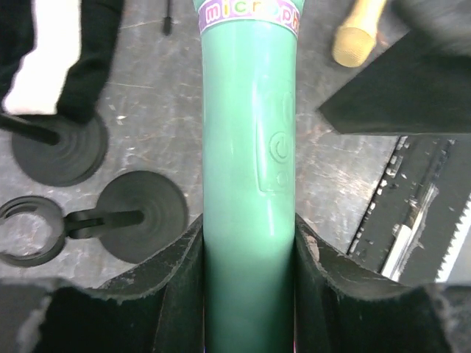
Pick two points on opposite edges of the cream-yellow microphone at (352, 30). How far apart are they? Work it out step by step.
Physical size ≈ 4.5 cm
Edge pixels: (339, 27), (376, 36)
Apparent size = √((376 − 339)² + (36 − 27)²) = 38 px
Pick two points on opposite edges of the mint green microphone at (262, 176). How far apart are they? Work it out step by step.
Physical size ≈ 3.1 cm
Edge pixels: (203, 176), (294, 176)
Apparent size = 294 − 203 = 91 px
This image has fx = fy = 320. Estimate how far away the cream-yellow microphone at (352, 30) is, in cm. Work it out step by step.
Distance from the camera = focal length × physical size / apparent size = 320 × 4.5 / 38 = 37.9 cm
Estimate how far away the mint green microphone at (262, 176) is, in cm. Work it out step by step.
Distance from the camera = focal length × physical size / apparent size = 320 × 3.1 / 91 = 10.9 cm
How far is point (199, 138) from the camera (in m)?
0.403
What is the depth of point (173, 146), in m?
0.400
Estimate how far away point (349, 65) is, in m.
0.406
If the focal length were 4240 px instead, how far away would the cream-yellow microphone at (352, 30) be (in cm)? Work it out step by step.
Distance from the camera = focal length × physical size / apparent size = 4240 × 4.5 / 38 = 502.1 cm
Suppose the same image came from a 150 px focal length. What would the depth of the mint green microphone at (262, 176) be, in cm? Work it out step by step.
Distance from the camera = focal length × physical size / apparent size = 150 × 3.1 / 91 = 5.1 cm
